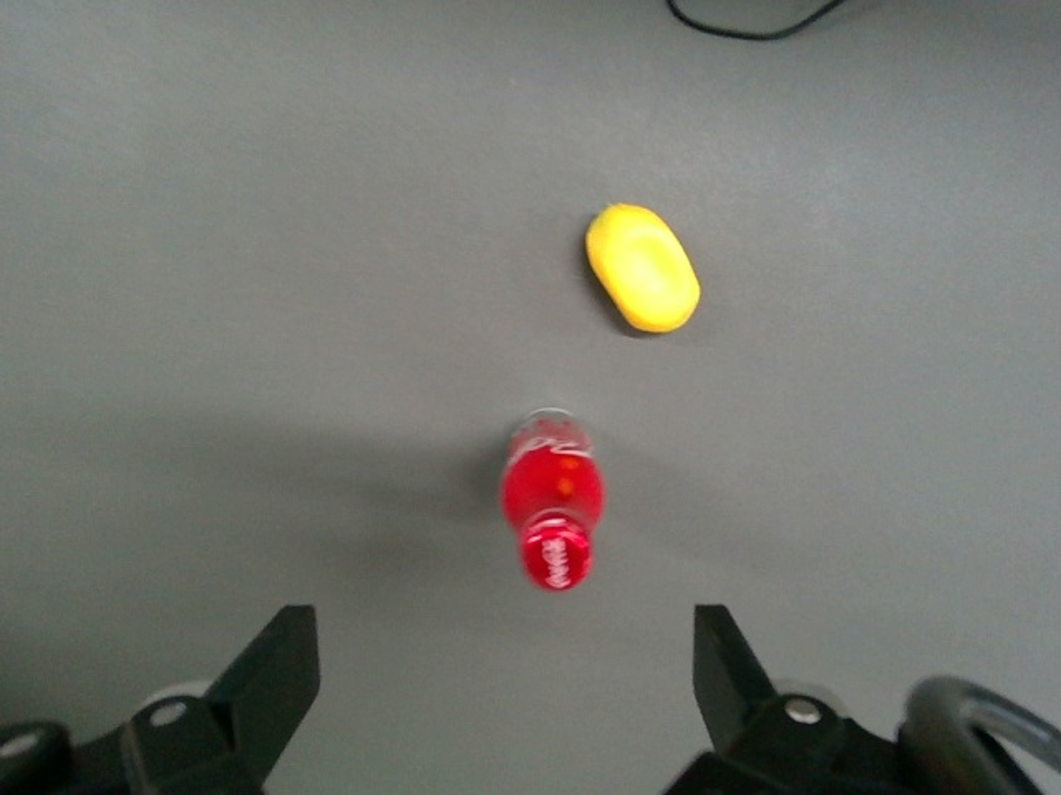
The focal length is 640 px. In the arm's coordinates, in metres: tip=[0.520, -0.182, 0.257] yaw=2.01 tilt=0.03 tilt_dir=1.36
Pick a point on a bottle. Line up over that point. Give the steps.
Bottle: pixel (551, 481)
Spot straight below the gripper: (512, 465)
Gap right in the picture ≈ 0.017 m
Gap up in the picture ≈ 0.000 m
Picture right, in the arm's axes = (cos(yaw), sin(yaw)) = (cos(2.01), sin(2.01)) = (-0.425, 0.905)
Picture up, in the arm's axes = (-sin(yaw), cos(yaw)) = (-0.905, -0.425)
Move = gap right · picture right + gap up · picture up = 0.017 · (-0.425, 0.905) + 0.000 · (-0.905, -0.425) = (-0.007, 0.015) m
Target = tip + move = (0.520, -0.182) + (-0.007, 0.015) = (0.513, -0.167) m
Distance to move = √((-0.007)² + 0.015²) = 0.017 m
Lined up before the move (within 0.02 m)? 0.017 < 0.02, so yes
